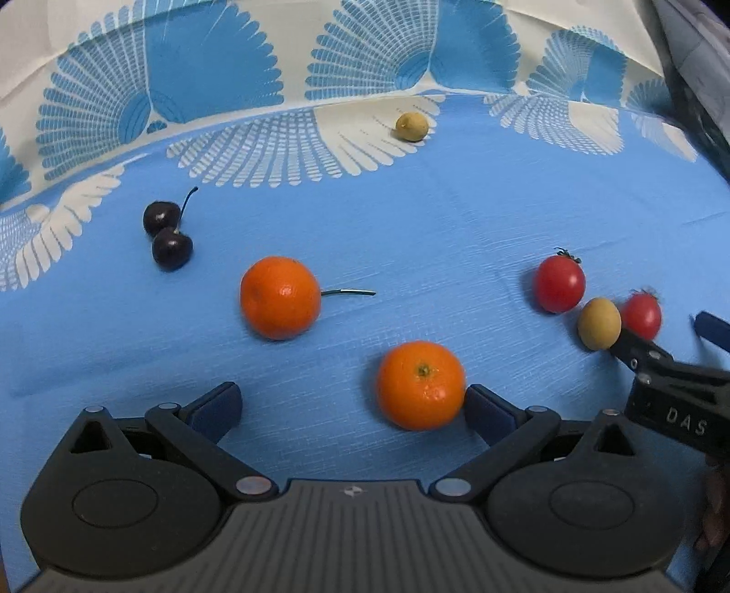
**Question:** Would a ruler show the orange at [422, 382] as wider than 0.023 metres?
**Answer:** Yep.

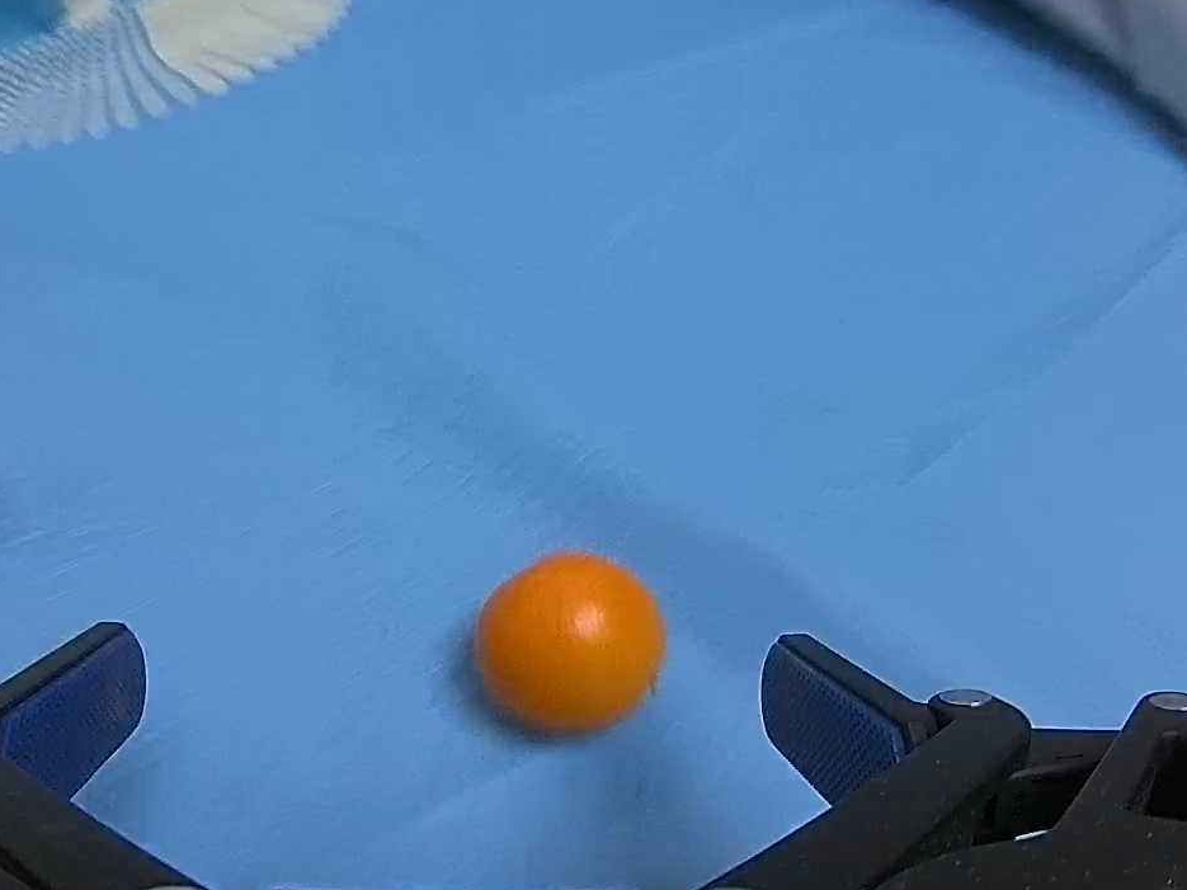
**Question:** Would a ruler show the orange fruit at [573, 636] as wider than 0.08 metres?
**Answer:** Nope.

